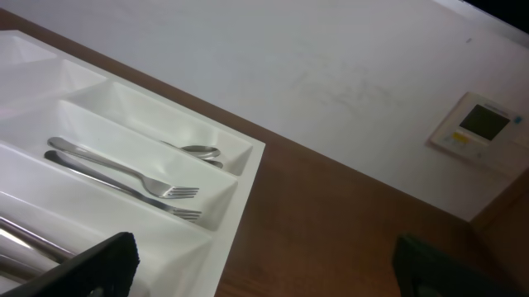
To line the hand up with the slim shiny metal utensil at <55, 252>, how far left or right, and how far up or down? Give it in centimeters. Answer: 17.4 cm left / 10.2 cm down
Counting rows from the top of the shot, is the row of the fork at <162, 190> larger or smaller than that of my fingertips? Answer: smaller
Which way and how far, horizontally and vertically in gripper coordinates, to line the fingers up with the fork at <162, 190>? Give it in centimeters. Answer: 12.3 cm left / 11.2 cm down
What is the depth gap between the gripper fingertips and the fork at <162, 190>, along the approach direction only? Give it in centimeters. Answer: 20.3 cm
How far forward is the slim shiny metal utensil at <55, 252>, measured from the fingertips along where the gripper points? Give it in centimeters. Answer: 9.3 cm
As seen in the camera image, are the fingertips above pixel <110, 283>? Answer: yes
